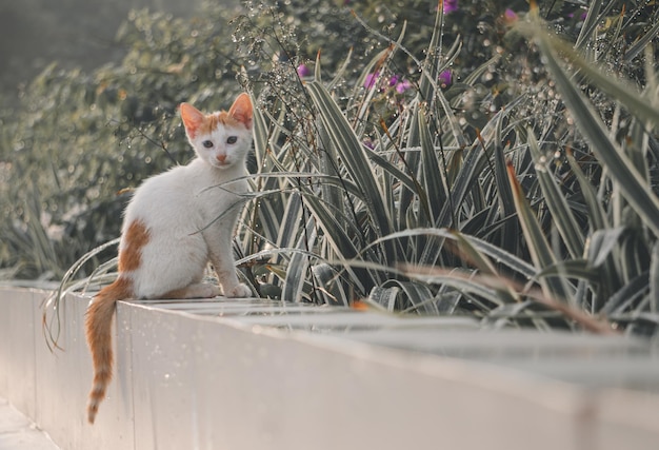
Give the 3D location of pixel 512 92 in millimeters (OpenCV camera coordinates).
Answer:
(722, -524, 3967)

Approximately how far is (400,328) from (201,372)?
0.67 meters

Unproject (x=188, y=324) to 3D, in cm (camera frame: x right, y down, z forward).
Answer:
(-34, 24, 242)

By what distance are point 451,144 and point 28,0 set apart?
60.1 feet

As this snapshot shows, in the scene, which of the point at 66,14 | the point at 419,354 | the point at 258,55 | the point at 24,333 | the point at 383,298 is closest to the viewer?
the point at 419,354

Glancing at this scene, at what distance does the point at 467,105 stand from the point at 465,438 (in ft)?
7.97

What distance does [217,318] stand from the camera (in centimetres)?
225

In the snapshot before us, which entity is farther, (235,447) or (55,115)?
(55,115)

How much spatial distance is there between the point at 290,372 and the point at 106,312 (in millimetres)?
1579

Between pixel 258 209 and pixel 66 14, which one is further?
pixel 66 14

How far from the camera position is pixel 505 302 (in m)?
2.05

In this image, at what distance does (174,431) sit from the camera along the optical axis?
2.55 meters

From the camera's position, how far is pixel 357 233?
286 centimetres

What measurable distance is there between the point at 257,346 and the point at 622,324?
2.32 feet

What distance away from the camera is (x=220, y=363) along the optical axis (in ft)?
7.18

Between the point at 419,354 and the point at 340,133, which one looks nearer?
the point at 419,354

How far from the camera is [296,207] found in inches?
131

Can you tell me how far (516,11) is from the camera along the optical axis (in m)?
4.80

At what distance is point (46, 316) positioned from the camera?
4.22 metres

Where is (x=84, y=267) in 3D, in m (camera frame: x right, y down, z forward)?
(-1.37, 0.24, 5.61)

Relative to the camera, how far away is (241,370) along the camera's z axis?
206 cm

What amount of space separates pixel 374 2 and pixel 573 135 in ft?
8.09

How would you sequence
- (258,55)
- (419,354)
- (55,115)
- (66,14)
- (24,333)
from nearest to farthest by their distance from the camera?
1. (419,354)
2. (258,55)
3. (24,333)
4. (55,115)
5. (66,14)
